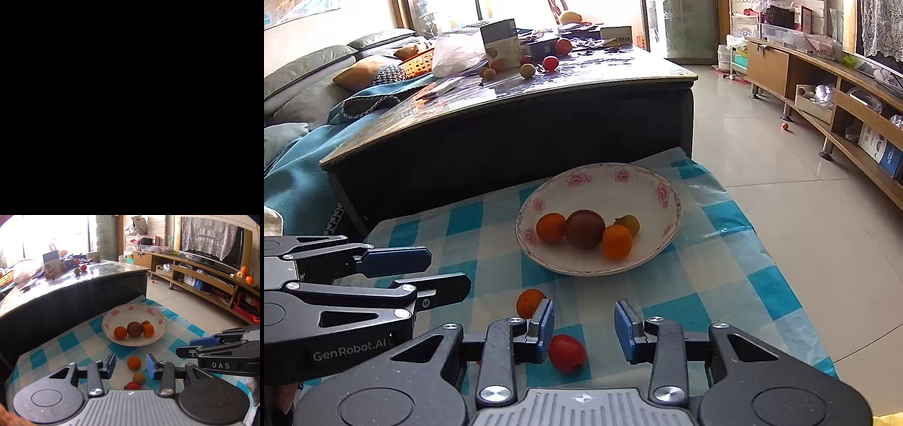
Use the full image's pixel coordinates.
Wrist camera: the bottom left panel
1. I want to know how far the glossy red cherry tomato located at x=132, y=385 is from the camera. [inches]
8.4 in
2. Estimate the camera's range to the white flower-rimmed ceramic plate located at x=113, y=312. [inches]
15.0 in
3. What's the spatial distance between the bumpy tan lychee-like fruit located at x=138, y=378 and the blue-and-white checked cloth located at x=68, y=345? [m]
0.218 m
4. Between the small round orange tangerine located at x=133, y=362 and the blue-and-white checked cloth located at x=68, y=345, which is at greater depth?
The blue-and-white checked cloth
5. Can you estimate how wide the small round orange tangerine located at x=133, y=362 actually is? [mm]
32 mm
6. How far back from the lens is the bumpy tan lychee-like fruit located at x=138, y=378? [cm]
23.0 cm
